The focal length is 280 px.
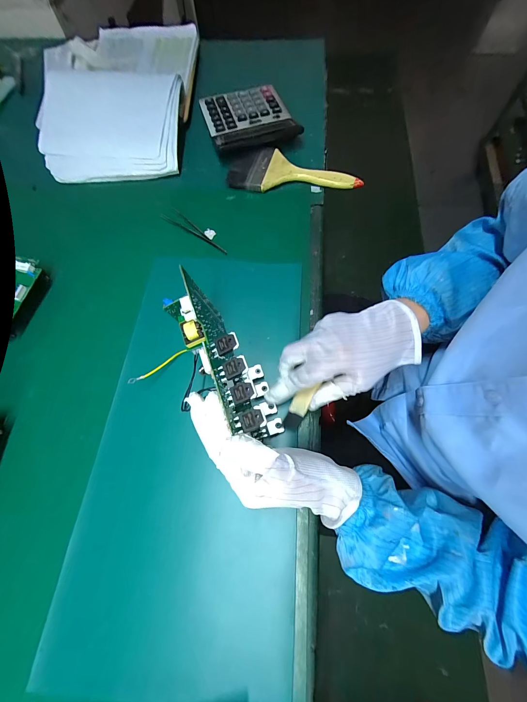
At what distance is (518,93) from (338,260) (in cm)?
105.2

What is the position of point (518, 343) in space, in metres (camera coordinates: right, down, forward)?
(0.196, -0.006, 0.217)

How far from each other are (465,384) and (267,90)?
61.4cm

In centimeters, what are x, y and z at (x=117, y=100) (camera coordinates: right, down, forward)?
(-23.8, -40.8, 46.1)

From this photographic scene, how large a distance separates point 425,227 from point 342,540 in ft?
6.847

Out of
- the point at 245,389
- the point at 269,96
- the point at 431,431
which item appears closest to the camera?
the point at 245,389

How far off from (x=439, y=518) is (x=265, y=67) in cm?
100.1

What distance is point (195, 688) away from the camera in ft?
0.802

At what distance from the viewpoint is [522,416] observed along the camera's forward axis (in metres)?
0.203

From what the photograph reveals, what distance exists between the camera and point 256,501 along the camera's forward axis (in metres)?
0.238

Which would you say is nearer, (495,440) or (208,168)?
(495,440)

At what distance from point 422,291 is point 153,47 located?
771 mm

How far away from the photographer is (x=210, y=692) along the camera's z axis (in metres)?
0.243

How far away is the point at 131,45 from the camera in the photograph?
0.600m

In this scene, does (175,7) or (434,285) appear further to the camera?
(175,7)

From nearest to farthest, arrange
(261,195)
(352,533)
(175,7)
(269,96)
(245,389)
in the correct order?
(245,389) → (352,533) → (261,195) → (269,96) → (175,7)

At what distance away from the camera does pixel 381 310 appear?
1.025 ft

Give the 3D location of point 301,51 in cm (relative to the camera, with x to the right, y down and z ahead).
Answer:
(8.7, -68.6, 64.7)

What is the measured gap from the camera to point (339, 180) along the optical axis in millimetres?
445

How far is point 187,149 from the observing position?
0.511 metres

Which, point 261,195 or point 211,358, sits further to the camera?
point 261,195

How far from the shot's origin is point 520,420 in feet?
0.674

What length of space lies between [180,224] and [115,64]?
1.372 feet
